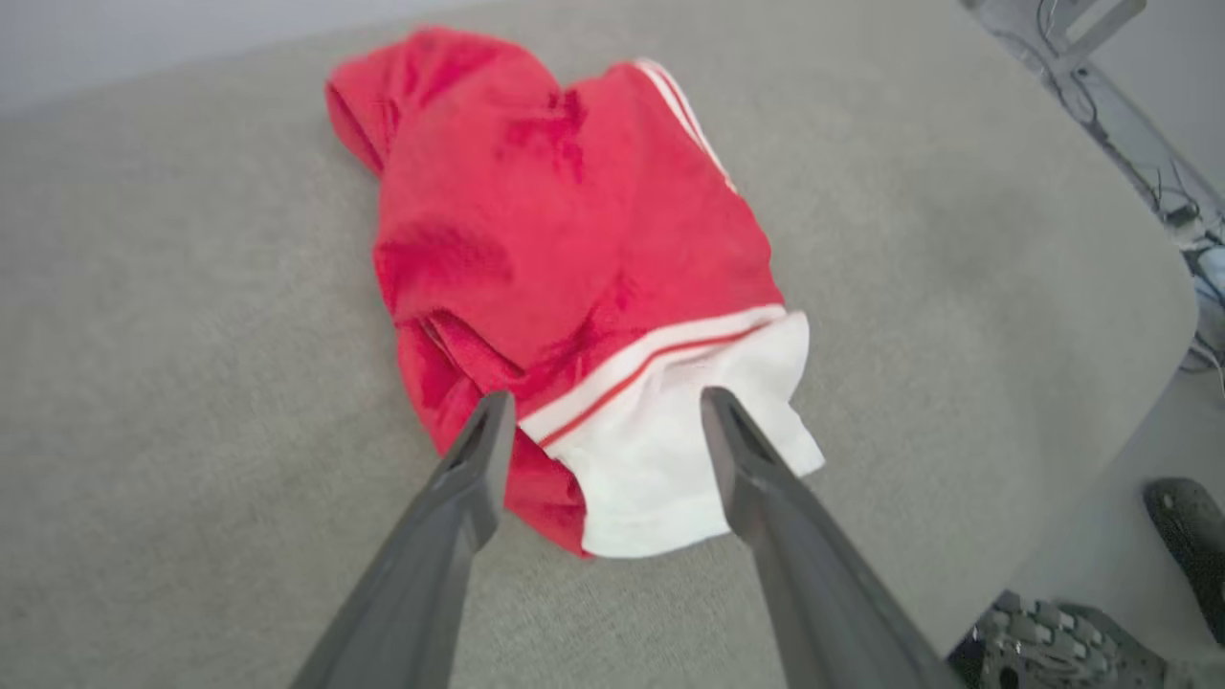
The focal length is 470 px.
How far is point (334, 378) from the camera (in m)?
0.21
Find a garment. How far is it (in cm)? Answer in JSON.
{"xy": [576, 280], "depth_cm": 20.7}
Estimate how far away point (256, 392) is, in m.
0.20
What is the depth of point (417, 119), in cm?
21.3
